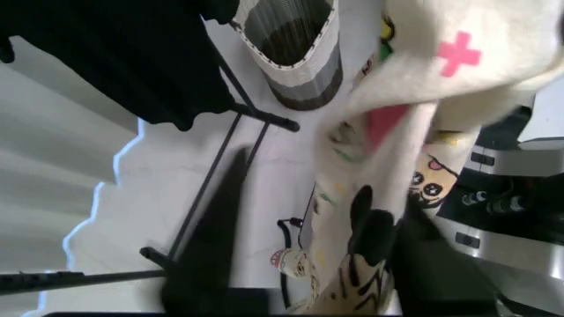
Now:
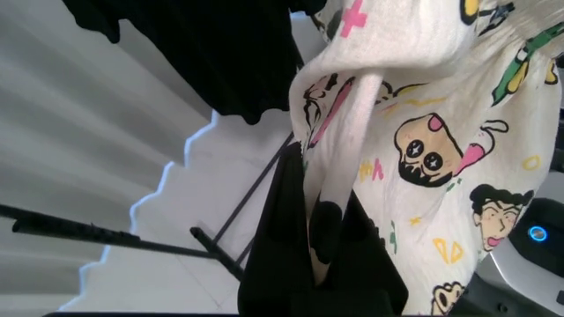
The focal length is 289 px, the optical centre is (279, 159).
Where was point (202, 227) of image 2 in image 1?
[153, 246]
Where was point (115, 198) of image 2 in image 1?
[43, 236]
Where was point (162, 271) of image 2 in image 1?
[115, 301]
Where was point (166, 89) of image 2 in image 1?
[81, 107]
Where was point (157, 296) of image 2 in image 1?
out of view
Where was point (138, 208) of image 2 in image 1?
[72, 239]
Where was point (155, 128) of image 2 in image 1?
[77, 150]
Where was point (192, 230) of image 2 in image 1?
[142, 251]
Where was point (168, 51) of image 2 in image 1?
[77, 68]
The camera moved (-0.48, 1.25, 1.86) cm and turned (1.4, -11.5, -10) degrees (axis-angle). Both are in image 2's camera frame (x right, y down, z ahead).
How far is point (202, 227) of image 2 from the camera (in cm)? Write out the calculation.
In image 1: (153, 246)
Lens distortion: small
With the camera's turn undone = (153, 246) rotated by (-1.4, 11.5, 10) degrees = (204, 231)
Shift in y = 231 - 227 = 4 px, too small to triangulate
Estimated depth ≈ 126.1 cm
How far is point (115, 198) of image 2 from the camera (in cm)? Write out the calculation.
In image 1: (43, 236)
Lens distortion: small
With the camera's turn undone = (43, 236) rotated by (-1.4, 11.5, 10) degrees = (117, 201)
Shift in y = 201 - 198 = 3 px, too small to triangulate
Estimated depth ≈ 131.5 cm
